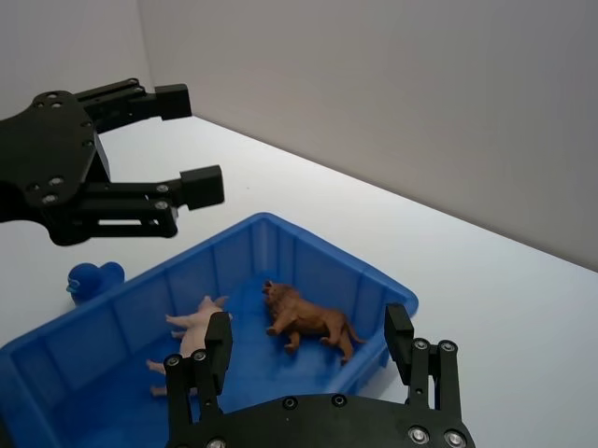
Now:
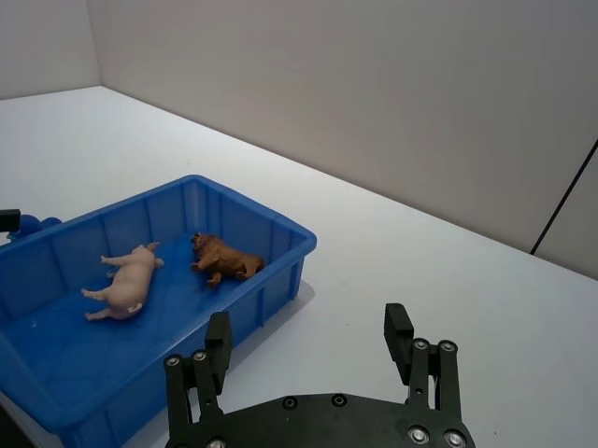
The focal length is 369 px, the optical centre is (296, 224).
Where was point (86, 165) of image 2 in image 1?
hidden
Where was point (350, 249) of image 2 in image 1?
[443, 296]
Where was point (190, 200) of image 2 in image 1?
[258, 241]
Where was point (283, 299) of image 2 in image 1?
[375, 369]
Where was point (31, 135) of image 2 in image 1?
hidden
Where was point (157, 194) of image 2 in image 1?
[225, 239]
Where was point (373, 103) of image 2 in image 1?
[462, 118]
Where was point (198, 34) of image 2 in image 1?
[257, 46]
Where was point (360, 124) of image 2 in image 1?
[444, 142]
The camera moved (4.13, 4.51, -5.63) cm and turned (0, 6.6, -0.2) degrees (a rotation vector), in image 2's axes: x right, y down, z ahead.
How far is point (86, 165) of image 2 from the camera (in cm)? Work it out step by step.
Same point in image 1: hidden, so can't triangulate
Depth: about 55.8 cm
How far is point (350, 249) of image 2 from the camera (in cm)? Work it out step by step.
Same point in image 1: (443, 296)
Lens distortion: small
With the camera's turn undone = (443, 296) rotated by (0, -6.6, 0.2) degrees = (395, 294)
Parallax in x = 395 - 350 = 45 px
Pixels from centre = 395 - 296 = 99 px
Depth = (focal length * move right - pixels from centre * move ahead) / parallax = (369 * 4.13 - 99 * (-5.63)) / 45 = (1523.97 - (-557.37)) / 45 = 2081.34 / 45 = 46.3 cm
